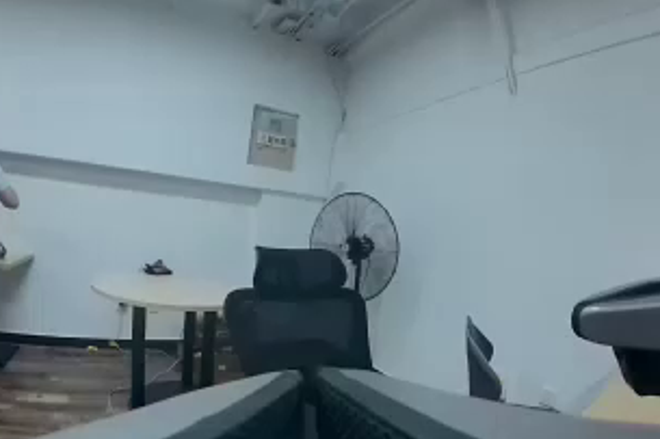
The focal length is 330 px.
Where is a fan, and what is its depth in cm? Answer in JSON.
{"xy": [355, 228], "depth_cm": 234.4}
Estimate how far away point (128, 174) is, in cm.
242.9
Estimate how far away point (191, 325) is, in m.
2.00
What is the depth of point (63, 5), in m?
2.08
